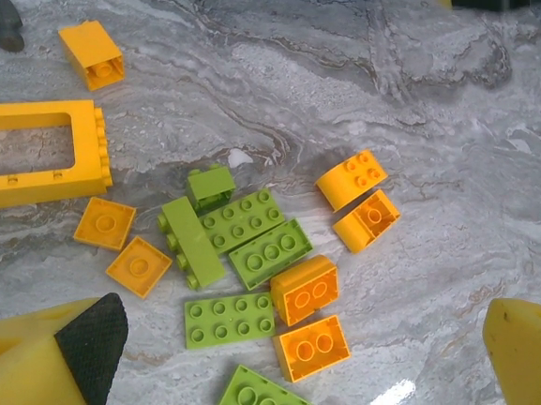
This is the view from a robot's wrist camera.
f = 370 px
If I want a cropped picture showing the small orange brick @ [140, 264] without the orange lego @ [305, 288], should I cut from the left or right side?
Right.
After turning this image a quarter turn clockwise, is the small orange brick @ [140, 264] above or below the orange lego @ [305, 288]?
Above.
